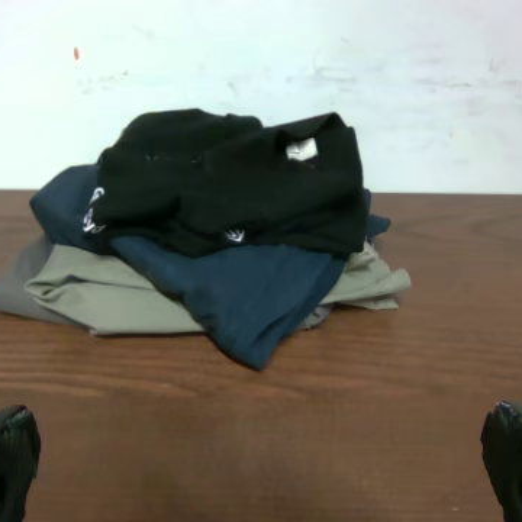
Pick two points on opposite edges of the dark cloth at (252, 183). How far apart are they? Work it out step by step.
Real size ≈ 20.5 cm
Endpoints: (99, 183), (361, 183)
Size in pixels = 361 - 99 = 262 px
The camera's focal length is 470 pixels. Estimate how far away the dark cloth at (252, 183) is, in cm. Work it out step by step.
Depth = focal length · real size / size in pixels = 470 · 20.5 / 262 = 36.8 cm
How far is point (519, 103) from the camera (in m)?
0.570
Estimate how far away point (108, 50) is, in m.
0.530
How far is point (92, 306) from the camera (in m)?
0.348
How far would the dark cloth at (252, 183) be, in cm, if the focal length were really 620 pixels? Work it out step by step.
Depth = focal length · real size / size in pixels = 620 · 20.5 / 262 = 48.5 cm
